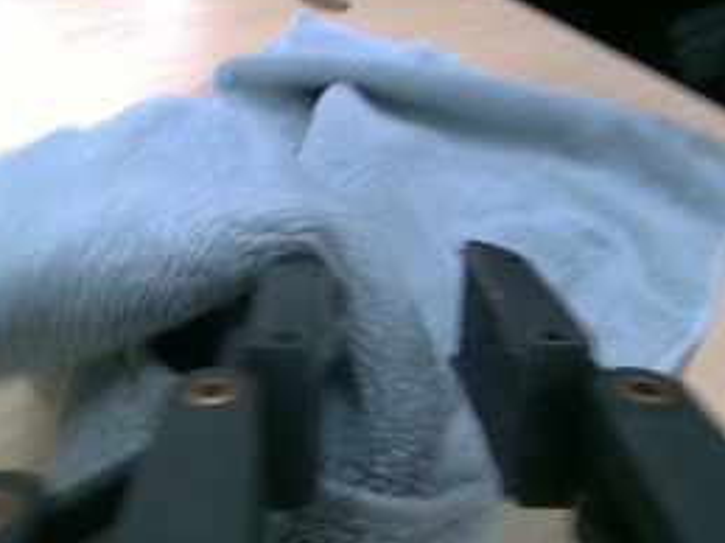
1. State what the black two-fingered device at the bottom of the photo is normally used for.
Gripping and holding objects
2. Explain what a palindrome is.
A palindrome is a word or phrase that reads the same forwards and backwards.
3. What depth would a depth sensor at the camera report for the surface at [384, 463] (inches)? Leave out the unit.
4.9
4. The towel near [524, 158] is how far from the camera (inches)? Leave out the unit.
14.6
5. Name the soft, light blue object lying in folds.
A towel or cloth
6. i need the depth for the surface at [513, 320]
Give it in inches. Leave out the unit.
3.4
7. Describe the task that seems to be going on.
A gripper seems to be picking up or folding fabric on a table.
